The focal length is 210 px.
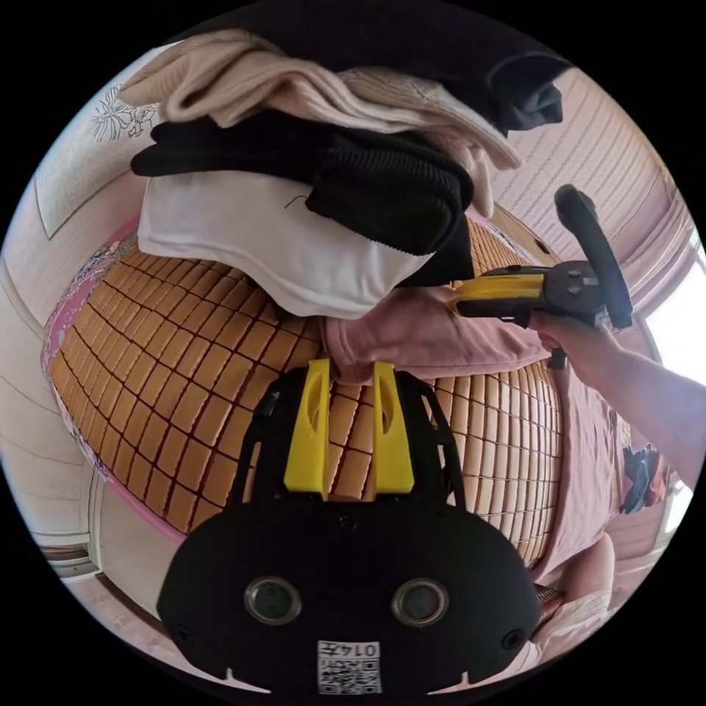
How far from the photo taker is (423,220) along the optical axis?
0.084 meters

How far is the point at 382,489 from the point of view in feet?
0.199

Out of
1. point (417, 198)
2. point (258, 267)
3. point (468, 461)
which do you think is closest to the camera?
point (417, 198)

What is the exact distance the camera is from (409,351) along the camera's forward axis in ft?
0.666

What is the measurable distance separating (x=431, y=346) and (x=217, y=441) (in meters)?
0.220

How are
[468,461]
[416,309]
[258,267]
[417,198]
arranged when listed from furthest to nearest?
[416,309]
[468,461]
[258,267]
[417,198]

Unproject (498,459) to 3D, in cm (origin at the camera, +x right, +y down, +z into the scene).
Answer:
(16.1, 11.0, 18.2)

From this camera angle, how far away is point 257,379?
16.4cm

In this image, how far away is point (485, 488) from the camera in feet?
0.538

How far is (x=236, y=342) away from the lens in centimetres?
17.3

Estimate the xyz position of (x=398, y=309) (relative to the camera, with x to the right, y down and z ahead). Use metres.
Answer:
(0.050, -0.058, 0.225)

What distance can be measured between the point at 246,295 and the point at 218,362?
0.265ft

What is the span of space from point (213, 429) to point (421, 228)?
0.194 meters

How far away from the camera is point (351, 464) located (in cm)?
15.5

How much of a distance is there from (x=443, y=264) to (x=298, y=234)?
151 mm

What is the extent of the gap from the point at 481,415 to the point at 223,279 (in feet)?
1.076

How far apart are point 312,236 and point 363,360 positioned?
11.1 centimetres

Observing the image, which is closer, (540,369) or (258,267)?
(258,267)

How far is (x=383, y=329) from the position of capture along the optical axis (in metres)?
0.208

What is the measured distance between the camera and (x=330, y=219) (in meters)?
0.104

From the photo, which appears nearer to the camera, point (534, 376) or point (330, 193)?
point (330, 193)

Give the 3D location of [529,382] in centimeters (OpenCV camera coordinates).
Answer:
(26.4, 3.3, 24.6)

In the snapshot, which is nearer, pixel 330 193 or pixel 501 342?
pixel 330 193
